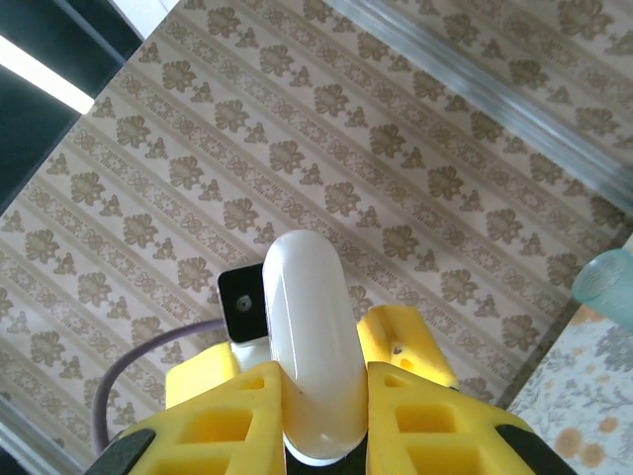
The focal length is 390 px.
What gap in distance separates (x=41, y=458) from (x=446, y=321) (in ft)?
2.554

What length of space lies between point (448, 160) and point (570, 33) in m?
0.266

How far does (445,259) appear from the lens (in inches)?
28.30

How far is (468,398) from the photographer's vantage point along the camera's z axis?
0.235 feet

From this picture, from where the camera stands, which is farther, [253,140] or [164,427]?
[253,140]

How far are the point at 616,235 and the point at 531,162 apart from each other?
20.4cm

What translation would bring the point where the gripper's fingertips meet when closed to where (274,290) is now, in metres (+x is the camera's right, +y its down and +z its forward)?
(-0.012, -0.022, 0.002)

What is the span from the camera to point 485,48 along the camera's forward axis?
26.16 inches

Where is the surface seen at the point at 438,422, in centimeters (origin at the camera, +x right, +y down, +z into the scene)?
(2.1, 3.3, 6.8)

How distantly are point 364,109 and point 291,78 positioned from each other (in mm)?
158

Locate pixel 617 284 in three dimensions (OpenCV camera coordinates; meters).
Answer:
(0.330, 0.052, 0.423)

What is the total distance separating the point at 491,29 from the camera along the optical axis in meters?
0.620

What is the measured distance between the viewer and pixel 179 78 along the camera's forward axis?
77.0 cm

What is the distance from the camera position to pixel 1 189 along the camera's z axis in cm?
274.1

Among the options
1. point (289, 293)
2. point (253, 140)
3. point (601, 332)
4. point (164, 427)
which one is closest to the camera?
point (164, 427)

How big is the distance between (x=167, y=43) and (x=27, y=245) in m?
0.491

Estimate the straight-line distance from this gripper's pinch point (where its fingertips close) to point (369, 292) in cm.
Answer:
63.5

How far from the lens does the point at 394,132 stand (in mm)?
744

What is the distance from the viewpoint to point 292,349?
8.6 centimetres

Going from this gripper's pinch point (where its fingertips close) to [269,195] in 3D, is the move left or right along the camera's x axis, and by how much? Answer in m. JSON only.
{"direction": "left", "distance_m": 0.097}

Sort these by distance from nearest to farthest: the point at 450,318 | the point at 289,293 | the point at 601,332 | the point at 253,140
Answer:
the point at 289,293, the point at 601,332, the point at 450,318, the point at 253,140

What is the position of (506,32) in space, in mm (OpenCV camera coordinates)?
(297, -324, 605)

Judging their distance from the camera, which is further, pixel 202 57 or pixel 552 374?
pixel 202 57

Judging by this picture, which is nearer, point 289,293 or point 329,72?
point 289,293

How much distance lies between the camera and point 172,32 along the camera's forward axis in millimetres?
779

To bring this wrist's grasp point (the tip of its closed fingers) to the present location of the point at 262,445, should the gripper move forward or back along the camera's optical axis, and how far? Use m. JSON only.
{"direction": "back", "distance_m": 0.035}
